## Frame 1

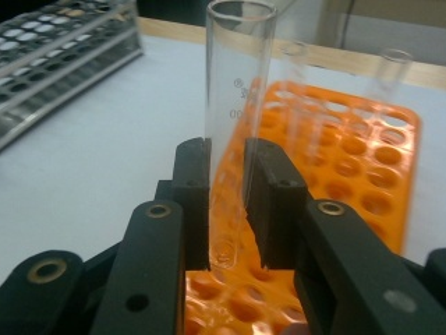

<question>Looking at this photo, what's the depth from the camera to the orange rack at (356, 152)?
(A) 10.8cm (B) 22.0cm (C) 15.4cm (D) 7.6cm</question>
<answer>B</answer>
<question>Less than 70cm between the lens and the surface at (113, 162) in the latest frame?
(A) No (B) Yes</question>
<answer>B</answer>
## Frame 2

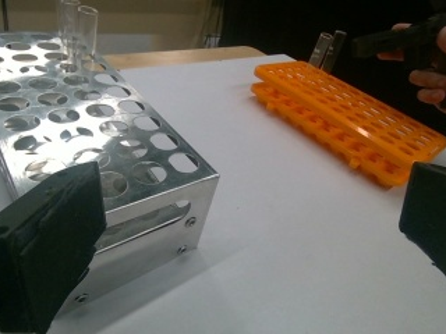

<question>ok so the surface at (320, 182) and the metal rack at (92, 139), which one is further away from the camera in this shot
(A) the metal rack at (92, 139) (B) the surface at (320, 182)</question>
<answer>B</answer>
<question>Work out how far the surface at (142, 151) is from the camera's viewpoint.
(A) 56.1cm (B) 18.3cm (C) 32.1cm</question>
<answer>B</answer>
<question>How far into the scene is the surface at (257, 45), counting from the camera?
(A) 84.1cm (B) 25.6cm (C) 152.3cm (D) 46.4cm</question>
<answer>C</answer>
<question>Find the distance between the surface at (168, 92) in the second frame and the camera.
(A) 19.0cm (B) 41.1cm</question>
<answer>B</answer>
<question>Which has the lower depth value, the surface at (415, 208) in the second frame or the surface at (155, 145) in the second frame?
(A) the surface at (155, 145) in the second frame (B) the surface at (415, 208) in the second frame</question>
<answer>B</answer>
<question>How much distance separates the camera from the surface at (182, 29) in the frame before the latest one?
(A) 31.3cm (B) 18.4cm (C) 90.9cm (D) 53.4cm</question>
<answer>D</answer>
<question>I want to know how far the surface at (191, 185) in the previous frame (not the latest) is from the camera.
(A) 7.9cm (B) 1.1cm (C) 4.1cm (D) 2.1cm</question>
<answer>A</answer>
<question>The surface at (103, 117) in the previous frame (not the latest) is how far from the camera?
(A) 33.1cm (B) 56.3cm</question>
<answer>A</answer>
